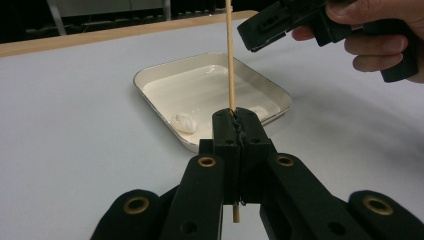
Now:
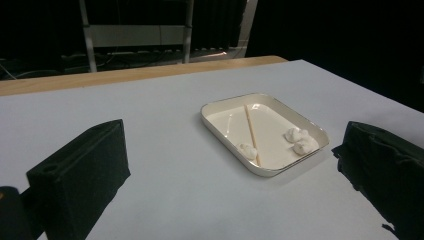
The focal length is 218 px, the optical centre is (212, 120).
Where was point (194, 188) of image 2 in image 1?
[107, 174]
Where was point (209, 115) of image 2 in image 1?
[149, 82]
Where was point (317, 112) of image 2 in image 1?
[286, 70]
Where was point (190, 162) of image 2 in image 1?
[111, 142]
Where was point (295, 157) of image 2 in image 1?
hidden
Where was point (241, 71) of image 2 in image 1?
[203, 29]
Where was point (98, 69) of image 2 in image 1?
hidden
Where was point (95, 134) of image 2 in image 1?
on the gripper
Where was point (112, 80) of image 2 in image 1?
[44, 49]
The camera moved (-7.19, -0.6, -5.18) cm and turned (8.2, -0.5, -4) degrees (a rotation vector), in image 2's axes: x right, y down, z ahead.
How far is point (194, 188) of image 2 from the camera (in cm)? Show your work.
Same point in image 1: (107, 174)
Lens distortion: small
With the camera's turn undone = (107, 174) rotated by (-8.2, 0.5, 4) degrees = (100, 200)
Parallax in x = 100 − 194 = -94 px
Pixels from centre = 100 − 212 = -112 px
Depth = (focal length × move right − pixels from centre × move ahead) / parallax = (218 × (-7.19) − (-112) × (-5.18)) / (-94) = (-1567.42 − 580.16) / (-94) = -2147.58 / (-94) = 22.8 cm
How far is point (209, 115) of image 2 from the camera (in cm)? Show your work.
Same point in image 1: (149, 82)
Lens distortion: small
With the camera's turn undone = (149, 82) rotated by (-8.2, 0.5, 4) degrees = (154, 109)
Parallax in x = 154 − 209 = -55 px
Pixels from centre = 154 − 212 = -58 px
Depth = (focal length × move right − pixels from centre × move ahead) / parallax = (218 × (-7.19) − (-58) × (-5.18)) / (-55) = (-1567.42 − 300.44) / (-55) = -1867.86 / (-55) = 34.0 cm
